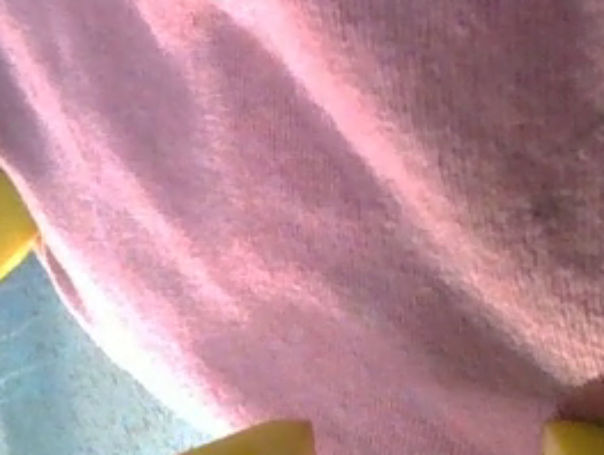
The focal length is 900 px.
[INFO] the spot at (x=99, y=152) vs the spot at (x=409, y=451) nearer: spot at (x=409, y=451)
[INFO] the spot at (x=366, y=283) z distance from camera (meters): 0.106
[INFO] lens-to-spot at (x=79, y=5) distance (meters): 0.138
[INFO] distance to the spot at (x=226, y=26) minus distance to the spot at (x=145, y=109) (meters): -0.024
